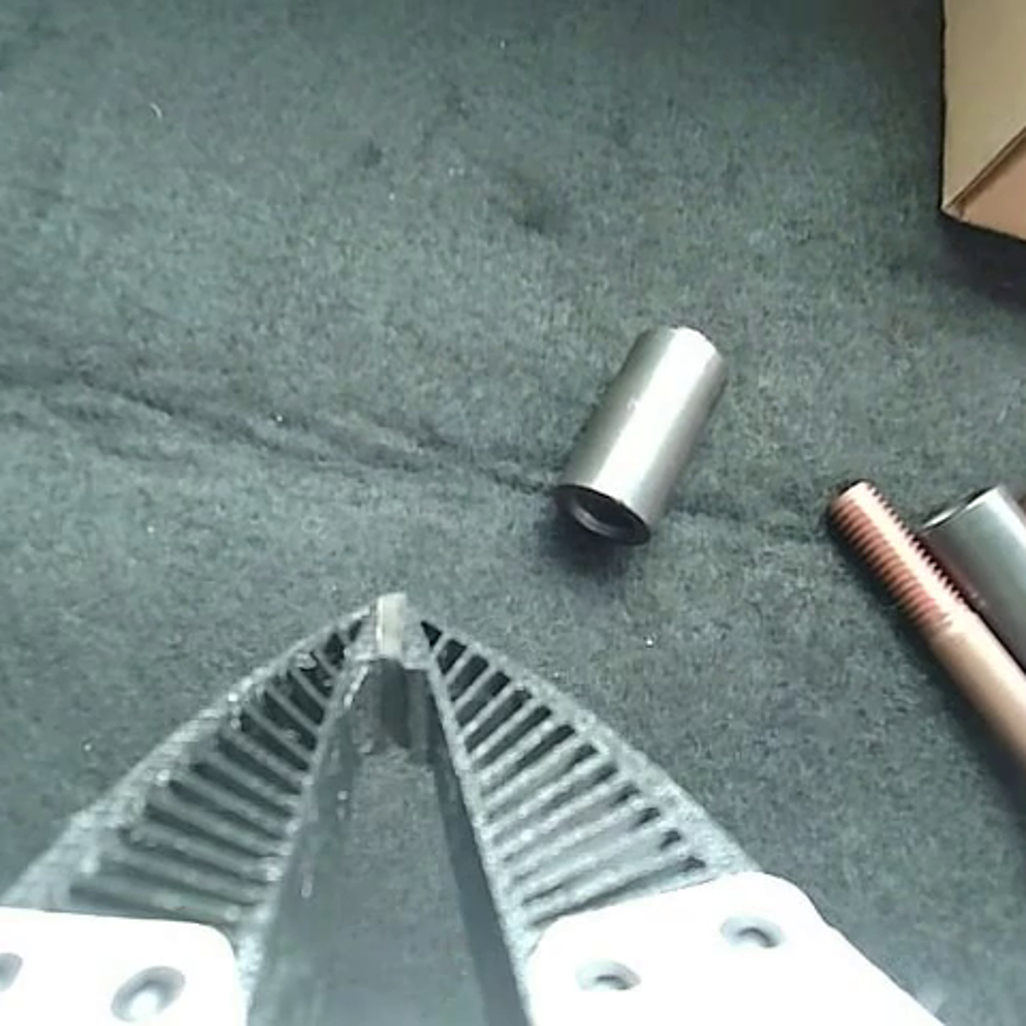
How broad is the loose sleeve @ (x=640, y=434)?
0.7 in
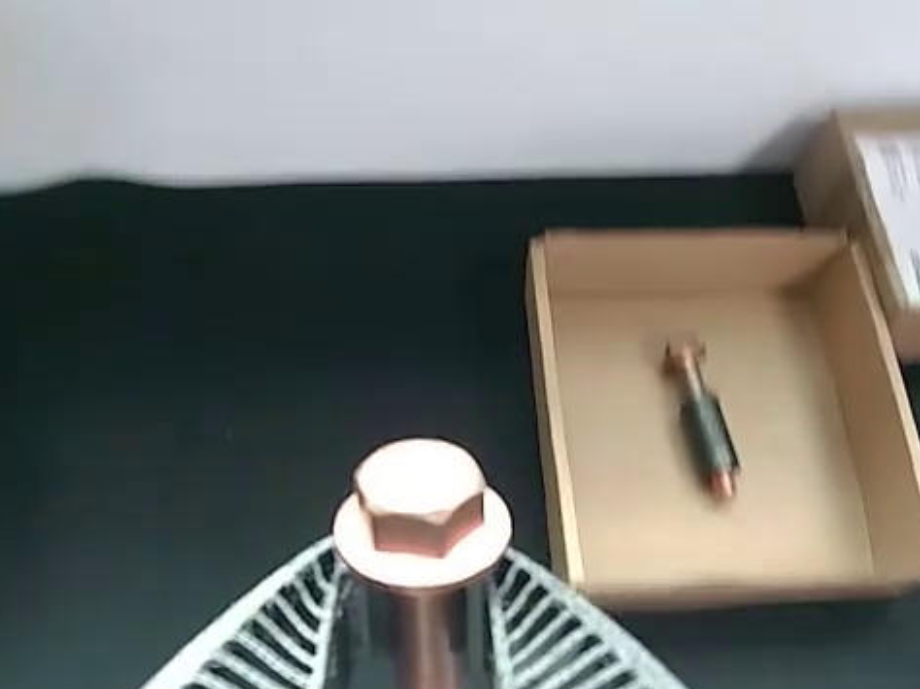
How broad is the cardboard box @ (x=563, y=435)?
6.1 in
